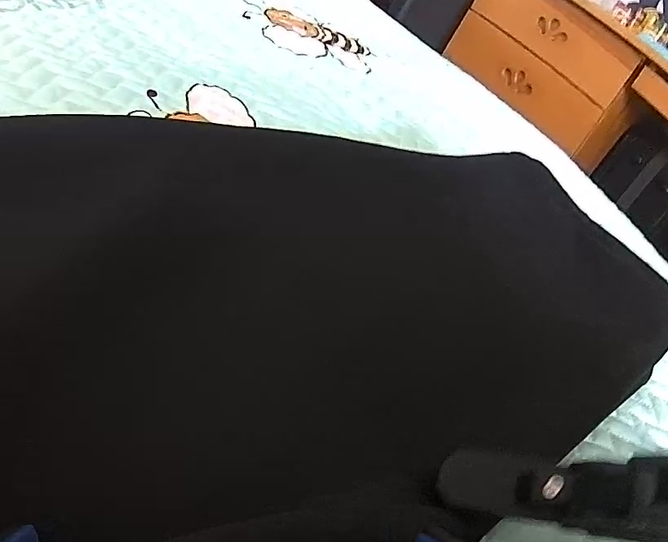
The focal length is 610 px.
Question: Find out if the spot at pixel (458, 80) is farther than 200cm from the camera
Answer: no

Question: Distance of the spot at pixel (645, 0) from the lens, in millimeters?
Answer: 1472

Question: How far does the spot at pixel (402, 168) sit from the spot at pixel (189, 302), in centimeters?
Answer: 16.9

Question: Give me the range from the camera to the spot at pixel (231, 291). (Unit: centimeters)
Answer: 21.0

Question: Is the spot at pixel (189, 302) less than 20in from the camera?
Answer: yes

